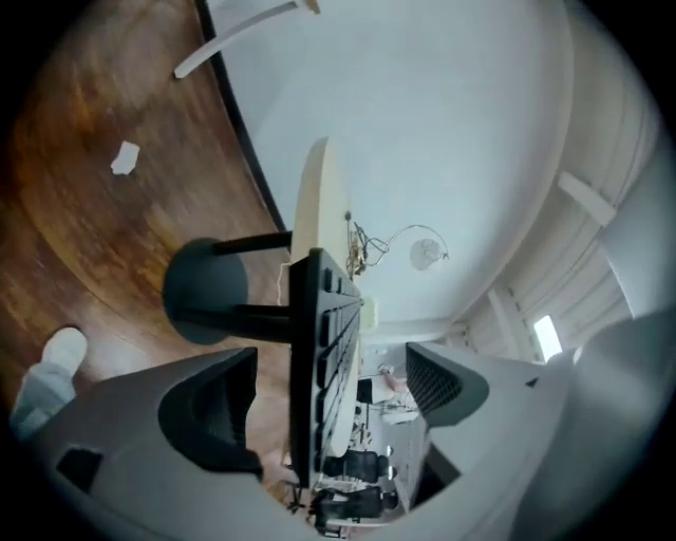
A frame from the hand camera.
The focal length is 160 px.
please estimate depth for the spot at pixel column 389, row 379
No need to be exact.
159 centimetres
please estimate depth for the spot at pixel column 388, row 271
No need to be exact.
191 centimetres
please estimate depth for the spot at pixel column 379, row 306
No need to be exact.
264 centimetres
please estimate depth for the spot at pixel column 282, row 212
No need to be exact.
144 centimetres
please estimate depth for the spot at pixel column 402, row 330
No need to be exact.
300 centimetres
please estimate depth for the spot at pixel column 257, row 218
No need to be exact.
119 centimetres
